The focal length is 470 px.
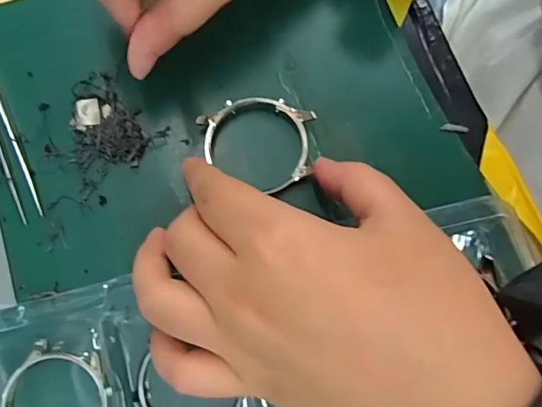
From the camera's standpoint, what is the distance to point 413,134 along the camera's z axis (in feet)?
0.77

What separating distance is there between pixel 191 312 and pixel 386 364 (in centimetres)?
6.6

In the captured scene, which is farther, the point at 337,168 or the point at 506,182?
the point at 506,182

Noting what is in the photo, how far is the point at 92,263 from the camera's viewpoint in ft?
0.69

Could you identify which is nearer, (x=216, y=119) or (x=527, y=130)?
(x=216, y=119)

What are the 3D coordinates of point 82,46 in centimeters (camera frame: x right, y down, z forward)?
(-9.7, -8.0, 23.3)

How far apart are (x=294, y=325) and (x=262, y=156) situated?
10.2 centimetres

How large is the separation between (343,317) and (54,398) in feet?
0.46

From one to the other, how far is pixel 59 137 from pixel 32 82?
0.109 feet

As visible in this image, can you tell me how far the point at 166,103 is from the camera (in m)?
0.23

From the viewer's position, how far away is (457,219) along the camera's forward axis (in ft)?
0.73

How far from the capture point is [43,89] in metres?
0.23

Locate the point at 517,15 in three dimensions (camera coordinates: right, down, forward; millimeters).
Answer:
(172, -133, 365)

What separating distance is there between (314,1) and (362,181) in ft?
0.36

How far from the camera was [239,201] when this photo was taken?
165 millimetres

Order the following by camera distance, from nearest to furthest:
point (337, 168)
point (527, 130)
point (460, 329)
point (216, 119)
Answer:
point (460, 329) < point (337, 168) < point (216, 119) < point (527, 130)

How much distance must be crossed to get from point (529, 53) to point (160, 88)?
0.24 m

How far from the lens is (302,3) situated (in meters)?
0.25

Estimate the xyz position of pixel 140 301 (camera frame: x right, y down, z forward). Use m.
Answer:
(-0.048, 0.036, 0.168)

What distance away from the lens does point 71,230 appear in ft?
0.70

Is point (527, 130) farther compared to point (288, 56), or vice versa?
point (527, 130)

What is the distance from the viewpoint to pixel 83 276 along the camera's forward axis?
0.21 m

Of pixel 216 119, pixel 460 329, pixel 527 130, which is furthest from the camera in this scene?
pixel 527 130
